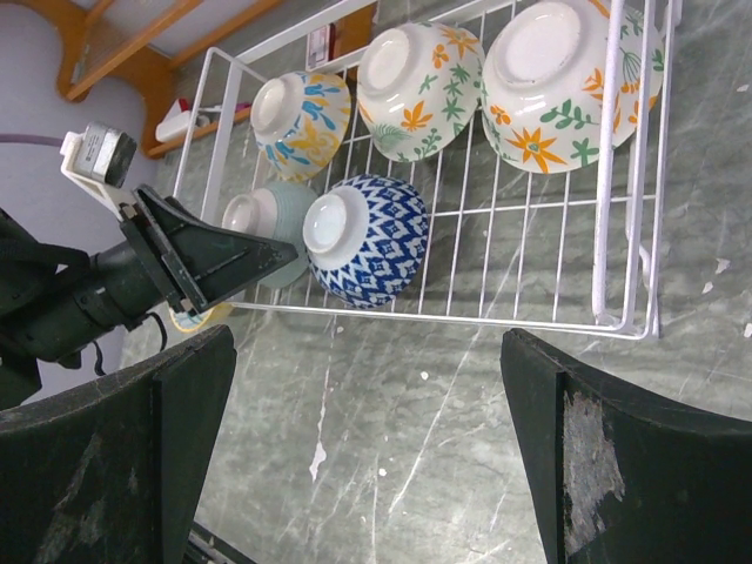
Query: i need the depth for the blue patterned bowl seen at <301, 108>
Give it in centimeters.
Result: ~43.2 cm
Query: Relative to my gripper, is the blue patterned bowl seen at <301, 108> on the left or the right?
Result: left
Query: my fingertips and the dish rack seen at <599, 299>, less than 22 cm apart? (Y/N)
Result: Y
